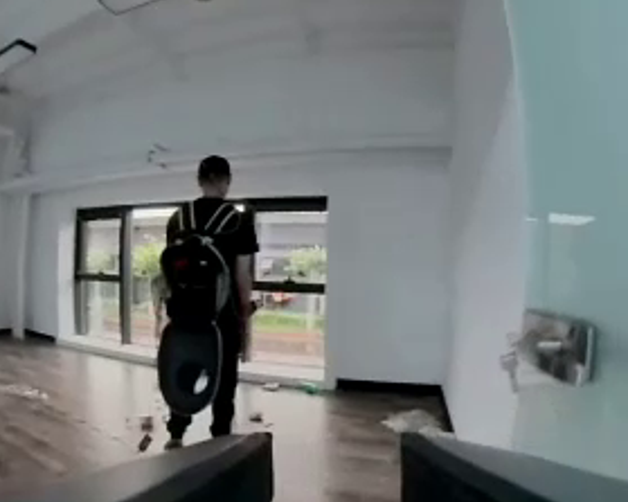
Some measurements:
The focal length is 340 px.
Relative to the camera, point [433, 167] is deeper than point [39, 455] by 4.4 feet.
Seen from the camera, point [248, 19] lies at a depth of 9.3 feet.
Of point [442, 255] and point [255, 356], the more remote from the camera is point [255, 356].
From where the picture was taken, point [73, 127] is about 12.8 feet away.
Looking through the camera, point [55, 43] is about 9.7 feet away.
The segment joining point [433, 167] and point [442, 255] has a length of 2.5 feet.
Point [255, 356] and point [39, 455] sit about 7.5 feet from each other.
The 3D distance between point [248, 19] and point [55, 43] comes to 7.3 feet.
